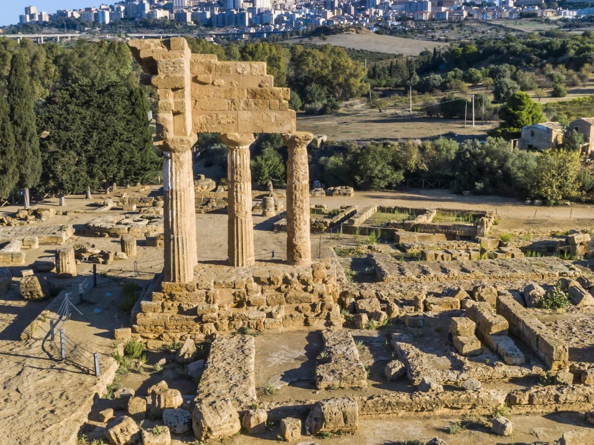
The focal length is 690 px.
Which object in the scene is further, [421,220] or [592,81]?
[592,81]

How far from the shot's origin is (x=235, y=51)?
68451 mm

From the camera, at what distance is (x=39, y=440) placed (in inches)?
387

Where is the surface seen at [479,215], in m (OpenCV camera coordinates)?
(7.82, -0.29, 29.01)

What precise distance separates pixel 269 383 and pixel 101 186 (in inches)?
1138

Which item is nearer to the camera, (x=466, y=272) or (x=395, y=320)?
(x=395, y=320)

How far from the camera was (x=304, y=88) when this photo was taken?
7080 cm

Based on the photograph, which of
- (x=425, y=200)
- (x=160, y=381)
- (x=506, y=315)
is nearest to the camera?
(x=160, y=381)

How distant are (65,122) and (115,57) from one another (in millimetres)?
34993

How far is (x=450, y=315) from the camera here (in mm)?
15481

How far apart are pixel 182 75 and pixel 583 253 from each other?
15254 millimetres

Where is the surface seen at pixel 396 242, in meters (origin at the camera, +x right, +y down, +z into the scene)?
(3.59, 0.71, 24.59)

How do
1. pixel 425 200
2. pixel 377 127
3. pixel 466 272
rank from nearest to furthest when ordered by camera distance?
pixel 466 272
pixel 425 200
pixel 377 127

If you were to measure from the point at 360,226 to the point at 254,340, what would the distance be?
539 inches

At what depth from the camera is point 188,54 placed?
1464cm

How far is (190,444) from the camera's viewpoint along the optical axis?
10055mm

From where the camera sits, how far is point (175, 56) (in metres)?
14.2

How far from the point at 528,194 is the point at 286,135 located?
21475 mm

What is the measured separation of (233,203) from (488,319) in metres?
6.20

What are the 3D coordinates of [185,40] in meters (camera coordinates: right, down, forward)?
(-2.27, -3.71, 14.24)

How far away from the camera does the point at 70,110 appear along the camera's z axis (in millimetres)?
33250

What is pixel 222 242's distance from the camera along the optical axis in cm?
2385

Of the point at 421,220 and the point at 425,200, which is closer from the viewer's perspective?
the point at 421,220
